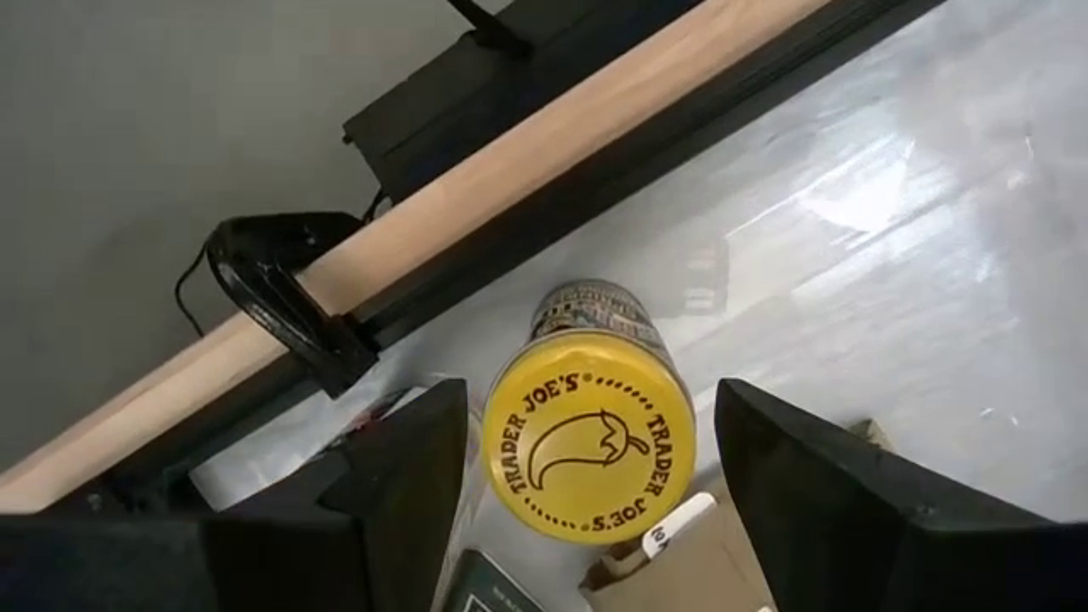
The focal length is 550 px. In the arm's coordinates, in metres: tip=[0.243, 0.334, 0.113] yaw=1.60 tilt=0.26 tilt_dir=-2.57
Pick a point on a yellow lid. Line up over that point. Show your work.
Yellow lid: pixel (587, 417)
Going straight down, the gripper lands at: (600, 396)
Gap right in the image ≈ -0.003 m
Gap up in the image ≈ -0.005 m
Image right, in the arm's axes = (cos(yaw), sin(yaw)) = (cos(1.60), sin(1.60)) = (-0.029, 1.000)
Image up, in the arm's axes = (-sin(yaw), cos(yaw)) = (-1.000, -0.029)
Move = gap right * image right + gap up * image up = -0.003 * (-0.029, 1.000) + (-0.005) * (-1.000, -0.029) = (0.005, -0.003) m
Target = tip + move = (0.243, 0.334) + (0.005, -0.003) = (0.248, 0.331) m
Length of the move = sqrt(0.005^2 + (-0.003)^2) = 0.006 m
Lined up to begin with (within 0.02 m)? 0.006 < 0.02, so yes
